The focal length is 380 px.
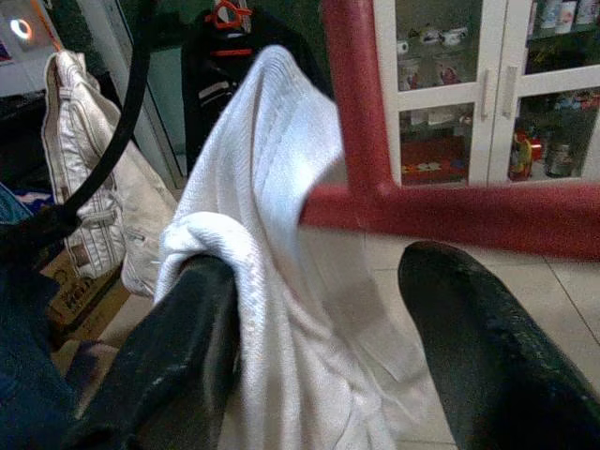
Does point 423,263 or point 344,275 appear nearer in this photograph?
point 423,263

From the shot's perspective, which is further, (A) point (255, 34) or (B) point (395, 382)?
(A) point (255, 34)

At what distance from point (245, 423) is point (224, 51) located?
87.1 centimetres

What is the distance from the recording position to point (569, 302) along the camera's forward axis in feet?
3.259

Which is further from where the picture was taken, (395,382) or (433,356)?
(395,382)

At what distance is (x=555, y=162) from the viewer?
1308mm

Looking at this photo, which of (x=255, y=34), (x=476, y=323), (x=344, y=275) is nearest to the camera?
(x=476, y=323)

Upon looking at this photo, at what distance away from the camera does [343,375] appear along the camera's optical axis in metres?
0.139

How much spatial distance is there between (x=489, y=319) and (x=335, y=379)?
8.4 cm

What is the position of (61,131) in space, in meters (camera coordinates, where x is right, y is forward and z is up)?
(-0.374, 0.590, 0.138)

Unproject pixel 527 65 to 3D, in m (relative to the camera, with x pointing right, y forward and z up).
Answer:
(0.697, 1.169, 0.479)

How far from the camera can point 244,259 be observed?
0.266 ft

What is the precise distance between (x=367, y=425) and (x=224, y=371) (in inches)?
3.77

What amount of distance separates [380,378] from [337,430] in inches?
1.07

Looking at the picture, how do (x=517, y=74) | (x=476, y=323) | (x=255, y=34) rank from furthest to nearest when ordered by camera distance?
1. (x=517, y=74)
2. (x=255, y=34)
3. (x=476, y=323)

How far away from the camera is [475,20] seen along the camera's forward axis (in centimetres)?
113.5

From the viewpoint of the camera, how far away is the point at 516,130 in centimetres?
128.8

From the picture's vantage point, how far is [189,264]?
0.080 meters

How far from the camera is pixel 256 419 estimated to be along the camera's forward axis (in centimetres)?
7.9

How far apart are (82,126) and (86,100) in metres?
0.039

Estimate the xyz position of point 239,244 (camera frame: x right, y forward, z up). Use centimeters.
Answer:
(-1.4, 8.3, -0.5)

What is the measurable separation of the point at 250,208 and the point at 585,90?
1424mm

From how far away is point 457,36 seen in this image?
1.204 meters
